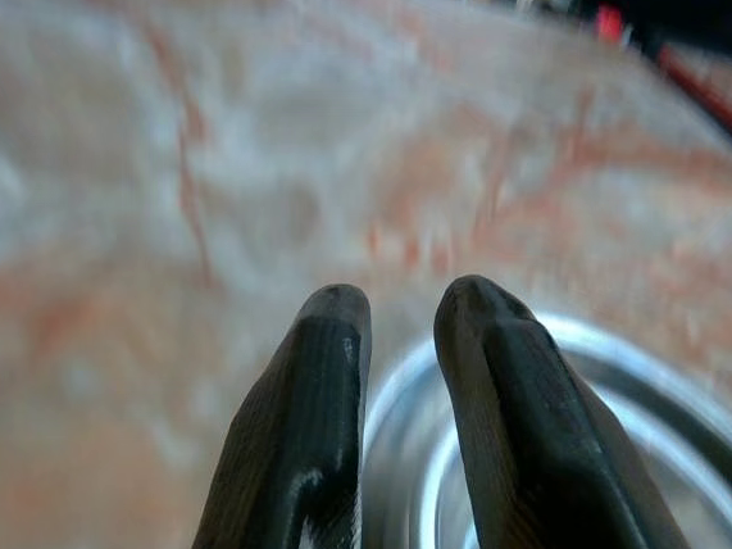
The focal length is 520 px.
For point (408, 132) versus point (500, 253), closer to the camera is point (500, 253).
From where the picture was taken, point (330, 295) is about 95 millimeters away.
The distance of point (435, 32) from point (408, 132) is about 252 millimeters.
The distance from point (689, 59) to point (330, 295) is 996 millimeters.
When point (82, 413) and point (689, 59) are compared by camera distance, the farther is point (689, 59).
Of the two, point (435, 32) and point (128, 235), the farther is point (435, 32).
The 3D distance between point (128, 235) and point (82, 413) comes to 94 millimeters.
